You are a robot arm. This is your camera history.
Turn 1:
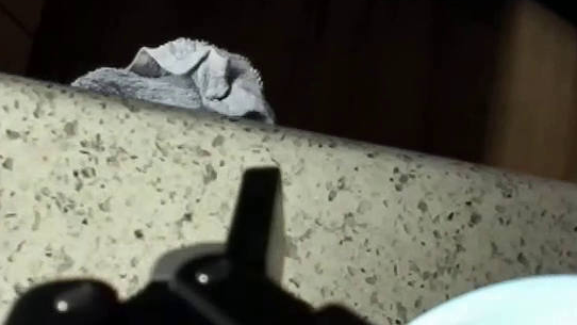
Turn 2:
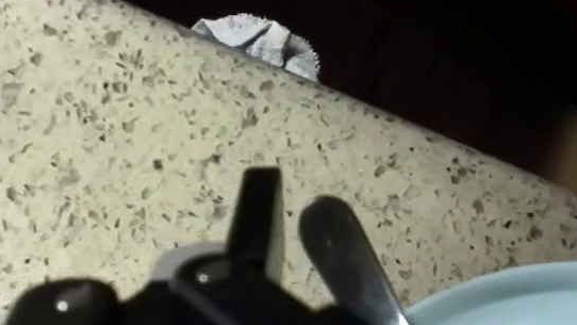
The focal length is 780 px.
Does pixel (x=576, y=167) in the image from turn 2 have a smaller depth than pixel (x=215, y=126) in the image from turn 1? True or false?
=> False
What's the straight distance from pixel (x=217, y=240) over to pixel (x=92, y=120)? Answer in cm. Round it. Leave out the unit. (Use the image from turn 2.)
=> 6
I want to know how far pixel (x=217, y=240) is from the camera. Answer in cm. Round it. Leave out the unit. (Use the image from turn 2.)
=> 26
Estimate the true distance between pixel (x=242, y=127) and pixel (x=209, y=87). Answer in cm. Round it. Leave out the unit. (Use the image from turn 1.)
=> 9
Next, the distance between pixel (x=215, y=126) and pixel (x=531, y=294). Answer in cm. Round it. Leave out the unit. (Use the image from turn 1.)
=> 14
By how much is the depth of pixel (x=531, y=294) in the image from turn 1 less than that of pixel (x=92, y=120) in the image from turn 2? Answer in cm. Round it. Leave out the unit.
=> 4
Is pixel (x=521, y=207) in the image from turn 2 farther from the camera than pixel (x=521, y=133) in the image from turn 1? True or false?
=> False
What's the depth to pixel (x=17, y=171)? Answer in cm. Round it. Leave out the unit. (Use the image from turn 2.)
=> 26
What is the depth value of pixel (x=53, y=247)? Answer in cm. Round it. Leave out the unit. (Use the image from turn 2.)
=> 26
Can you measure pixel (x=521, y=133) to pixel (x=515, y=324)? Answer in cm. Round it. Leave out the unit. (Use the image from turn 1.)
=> 98
